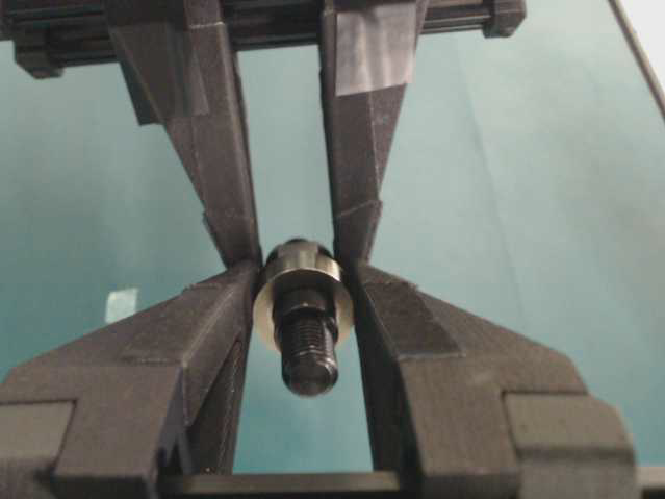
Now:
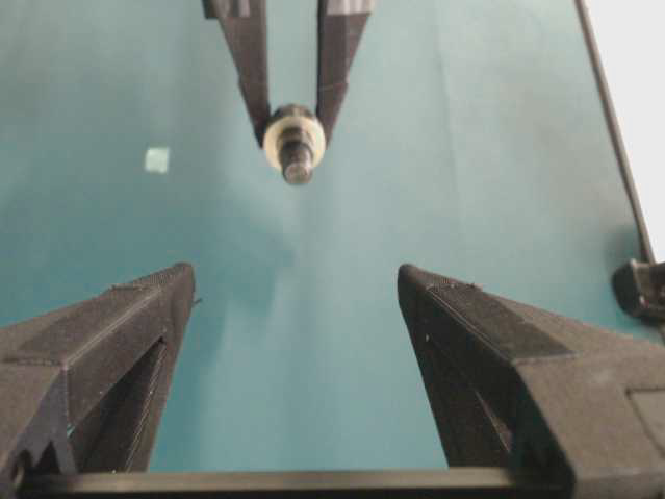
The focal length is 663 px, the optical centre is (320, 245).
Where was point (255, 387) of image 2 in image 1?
out of view
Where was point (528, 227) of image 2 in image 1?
[626, 345]
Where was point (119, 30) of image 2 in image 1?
[69, 140]
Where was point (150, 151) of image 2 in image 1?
[112, 297]
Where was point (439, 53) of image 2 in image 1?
[476, 125]
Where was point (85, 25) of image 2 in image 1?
[26, 138]
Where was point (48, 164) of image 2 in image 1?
out of view
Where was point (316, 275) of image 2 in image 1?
[350, 454]
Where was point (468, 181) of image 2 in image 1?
[538, 290]
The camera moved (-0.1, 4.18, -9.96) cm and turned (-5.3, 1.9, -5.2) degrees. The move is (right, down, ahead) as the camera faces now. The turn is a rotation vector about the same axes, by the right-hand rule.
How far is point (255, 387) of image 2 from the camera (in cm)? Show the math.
Same point in image 1: out of view, so can't triangulate
Depth: about 33.2 cm
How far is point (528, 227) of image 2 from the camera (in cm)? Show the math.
Same point in image 1: (626, 345)
Lens distortion: small
Corrected for the turn = (626, 345) rotated by (5.3, -1.9, 5.2) degrees = (589, 308)
Parallax in y = 308 - 227 = 81 px
Pixels from centre = 308 - 245 = 63 px
Depth = (focal length * move down - pixels from centre * move ahead) / parallax = (663 * 4.18 - 63 * (-9.96)) / 81 = (2771.34 - (-627.48)) / 81 = 3398.82 / 81 = 42.0 cm
